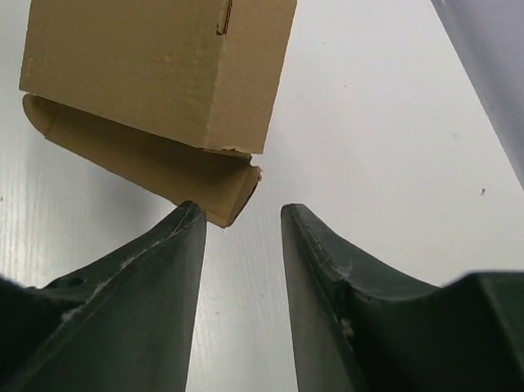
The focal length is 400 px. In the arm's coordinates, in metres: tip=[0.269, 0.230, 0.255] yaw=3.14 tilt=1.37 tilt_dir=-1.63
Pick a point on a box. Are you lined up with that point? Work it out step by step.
Box: at (161, 19)
Where the gripper would land, going straight down: (177, 306)
Gap right in the picture ≈ -0.039 m
Gap up in the picture ≈ 0.074 m
Picture right, in the arm's axes = (cos(yaw), sin(yaw)) = (cos(3.14), sin(3.14)) = (-1.000, 0.002)
Picture up, in the arm's axes = (-sin(yaw), cos(yaw)) = (-0.002, -1.000)
Move = gap right * picture right + gap up * picture up = -0.039 * (-1.000, 0.002) + 0.074 * (-0.002, -1.000) = (0.039, -0.074) m
Goal = tip + move = (0.269, 0.230) + (0.039, -0.074) = (0.308, 0.156) m
Distance to move = sqrt(0.039^2 + (-0.074)^2) = 0.084 m
Lined up (within 0.02 m)? 0.084 >= 0.02, so no
